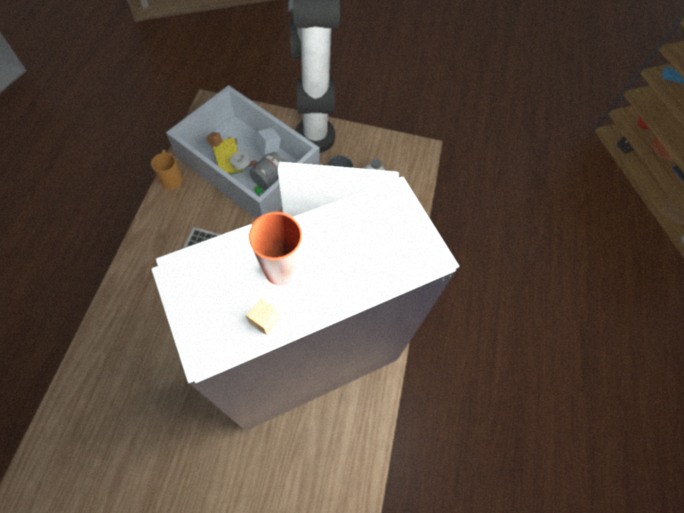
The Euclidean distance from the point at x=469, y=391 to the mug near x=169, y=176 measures 1.41 m.
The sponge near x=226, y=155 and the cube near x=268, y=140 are 0.15 m apart.
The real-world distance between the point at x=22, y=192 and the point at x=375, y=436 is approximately 2.07 m.
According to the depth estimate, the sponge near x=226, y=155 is 1.44 m from the camera.
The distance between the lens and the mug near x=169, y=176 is 1.40 m.
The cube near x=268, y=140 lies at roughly 1.39 m from the camera.
